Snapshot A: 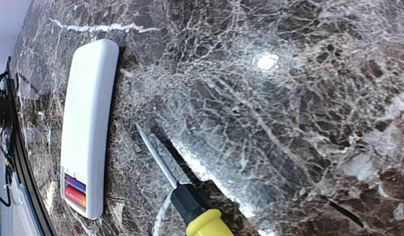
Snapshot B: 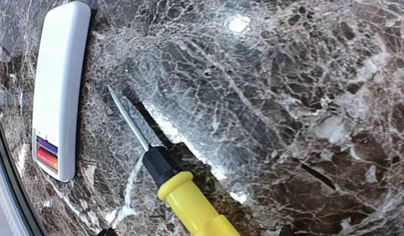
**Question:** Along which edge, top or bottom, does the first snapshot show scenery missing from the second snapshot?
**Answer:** Top.

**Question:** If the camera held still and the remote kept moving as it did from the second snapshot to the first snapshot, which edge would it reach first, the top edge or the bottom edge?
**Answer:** The bottom edge.

